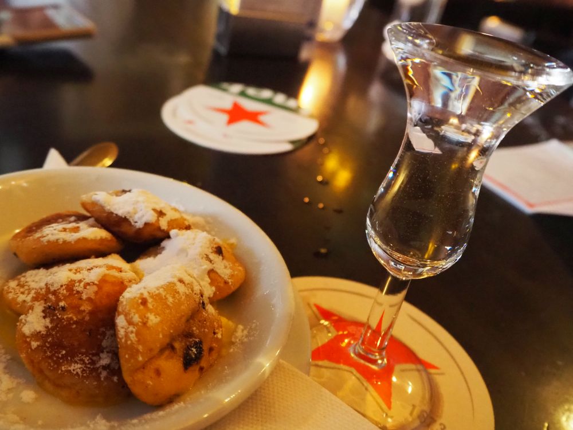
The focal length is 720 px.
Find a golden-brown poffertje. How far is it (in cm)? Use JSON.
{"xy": [73, 329], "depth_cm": 23.9}
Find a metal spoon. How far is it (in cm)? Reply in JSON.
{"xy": [97, 155], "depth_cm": 36.6}
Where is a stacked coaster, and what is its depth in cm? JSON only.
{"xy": [238, 119], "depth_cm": 45.8}
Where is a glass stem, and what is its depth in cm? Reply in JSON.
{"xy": [381, 321], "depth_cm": 29.0}
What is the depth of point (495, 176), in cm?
45.4
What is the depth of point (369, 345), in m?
0.29
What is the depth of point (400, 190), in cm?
26.9
